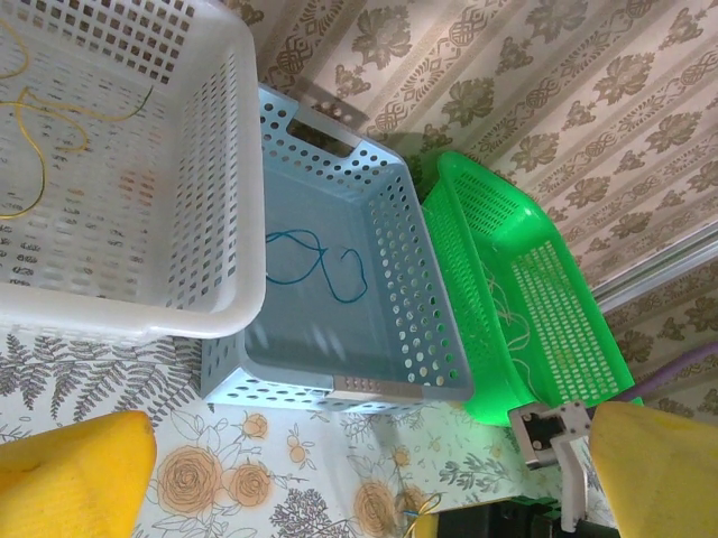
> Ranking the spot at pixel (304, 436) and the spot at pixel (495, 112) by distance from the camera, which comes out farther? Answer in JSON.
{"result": "spot at pixel (495, 112)"}
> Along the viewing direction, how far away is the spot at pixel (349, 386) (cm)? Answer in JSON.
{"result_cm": 28.1}
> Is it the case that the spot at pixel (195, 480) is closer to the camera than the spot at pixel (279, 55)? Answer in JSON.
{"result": true}
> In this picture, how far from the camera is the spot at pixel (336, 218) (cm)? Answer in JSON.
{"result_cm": 50.7}
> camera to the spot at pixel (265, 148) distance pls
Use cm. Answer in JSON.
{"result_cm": 46.1}
